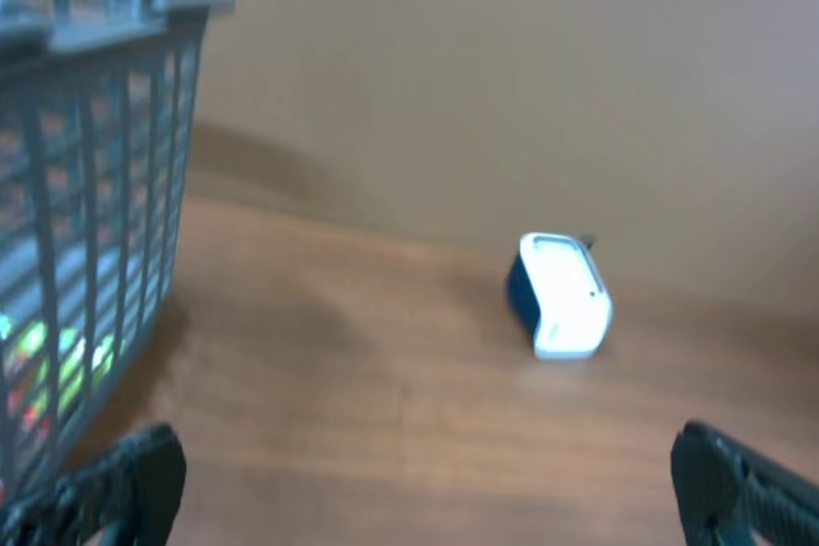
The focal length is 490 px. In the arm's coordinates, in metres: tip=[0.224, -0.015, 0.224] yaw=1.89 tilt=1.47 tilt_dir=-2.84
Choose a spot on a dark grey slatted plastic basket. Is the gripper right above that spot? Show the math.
Dark grey slatted plastic basket: pixel (70, 96)
Going straight down, the gripper lands: below the picture
Gap right in the picture ~ -0.145 m
Gap up in the picture ~ 0.133 m
Picture right, in the arm's axes = (cos(yaw), sin(yaw)) = (cos(1.89), sin(1.89)) = (-0.314, 0.949)
Picture up, in the arm's axes = (-sin(yaw), cos(yaw)) = (-0.949, -0.314)
Move = gap right * picture right + gap up * picture up = -0.145 * (-0.314, 0.949) + 0.133 * (-0.949, -0.314) = (-0.081, -0.179) m
New position = tip + move = (0.224, -0.015) + (-0.081, -0.179) = (0.143, -0.194) m
Distance to move = sqrt((-0.081)**2 + (-0.179)**2) = 0.196 m
Lined up (within 0.02 m)? 0.196 >= 0.02, so no
